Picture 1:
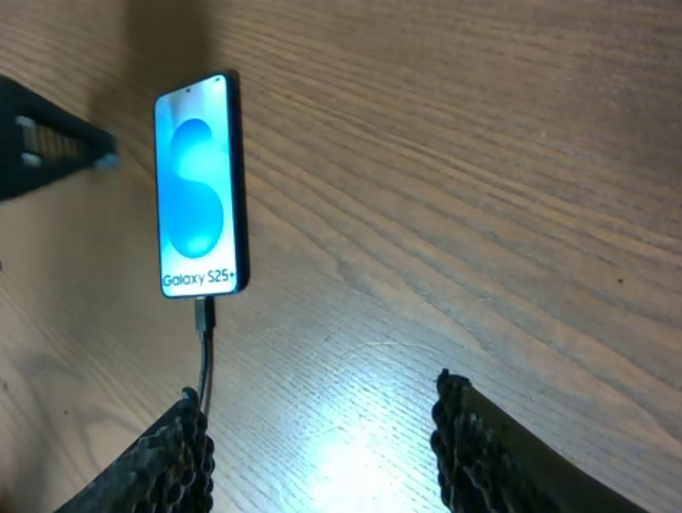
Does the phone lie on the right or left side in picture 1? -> Left
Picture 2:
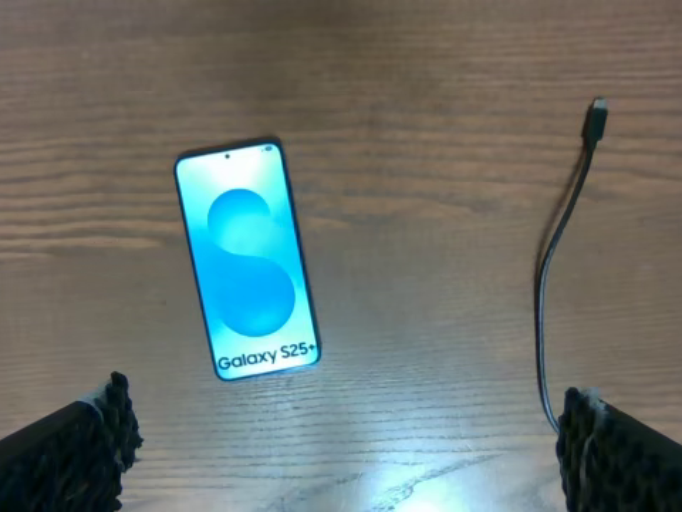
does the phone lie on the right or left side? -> Left
